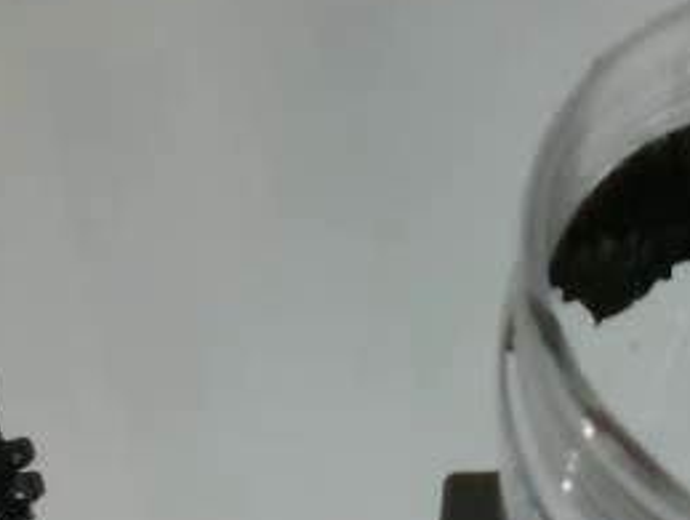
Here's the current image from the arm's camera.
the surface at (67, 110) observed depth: 106 cm.
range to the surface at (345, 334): 105 cm.
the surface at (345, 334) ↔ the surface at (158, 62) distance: 21 cm.
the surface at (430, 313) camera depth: 104 cm.
